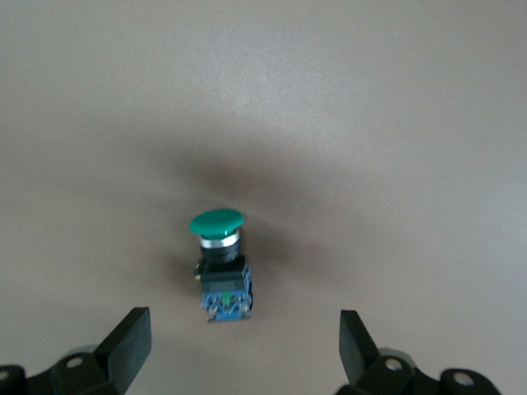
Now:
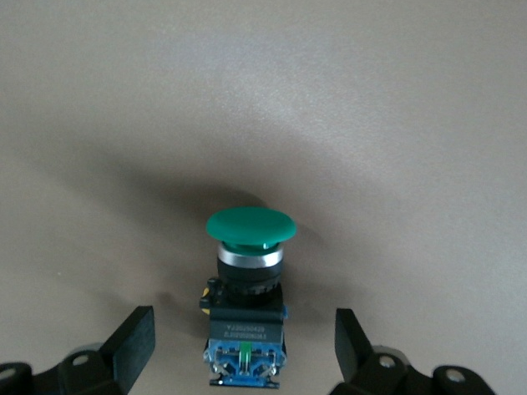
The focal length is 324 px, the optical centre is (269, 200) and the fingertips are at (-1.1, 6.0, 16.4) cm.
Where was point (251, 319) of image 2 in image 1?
[225, 278]
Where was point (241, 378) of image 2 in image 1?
[226, 316]
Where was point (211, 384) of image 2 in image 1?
[209, 322]
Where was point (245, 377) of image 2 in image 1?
[229, 315]
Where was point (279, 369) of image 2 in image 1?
[248, 307]
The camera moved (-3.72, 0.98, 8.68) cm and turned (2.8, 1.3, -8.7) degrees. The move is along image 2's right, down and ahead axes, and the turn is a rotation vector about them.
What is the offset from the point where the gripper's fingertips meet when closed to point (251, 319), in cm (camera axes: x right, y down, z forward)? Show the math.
In image 1: (225, 278)
Lens distortion: small
With the camera's turn undone = (225, 278) rotated by (-2.8, -1.3, 8.7) degrees = (204, 287)
Disparity in x = 204 - 251 = -47 px
Pixels from centre = 204 - 269 = -65 px
Depth = (focal length × move right - pixels from centre × move ahead) / disparity = (324 × (-3.72) - (-65) × 8.68) / (-47) = (-1205.28 - (-564.2)) / (-47) = -641.08 / (-47) = 13.6 cm
Right of the camera = (x - centre x) × depth / focal length = (251 - 269) × 13.6 / 324 = -0.8 cm
Down from the camera = (y - centre y) × depth / focal length = (319 - 200) × 13.6 / 324 = 5.0 cm
Offset = (right, down, depth) - fingertips = (-0.8, 5.0, 13.6) - (-1.1, 6.0, 16.4) = (0.3, -1.0, -2.8) cm
Is that point where the fingertips would close? maybe
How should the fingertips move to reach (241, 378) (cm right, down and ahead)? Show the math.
In image 1: (226, 316)
Lens distortion: small
With the camera's turn undone = (226, 316) rotated by (-2.8, -1.3, 8.7) degrees = (199, 326)
Disparity in y = 326 - 378 = -52 px
Pixels from centre = 326 - 200 = 126 px
Depth = (focal length × move down - pixels from centre × move ahead) / disparity = (324 × 0.98 - 126 × 8.68) / (-52) = (317.52 - 1093.68) / (-52) = -776.16 / (-52) = 14.9 cm
Right of the camera = (x - centre x) × depth / focal length = (241 - 269) × 14.9 / 324 = -1.3 cm
Down from the camera = (y - centre y) × depth / focal length = (378 - 200) × 14.9 / 324 = 8.2 cm
Offset = (right, down, depth) - fingertips = (-1.3, 8.2, 14.9) - (-1.1, 6.0, 16.4) = (-0.2, 2.2, -1.5) cm
Is that point where the fingertips would close? no
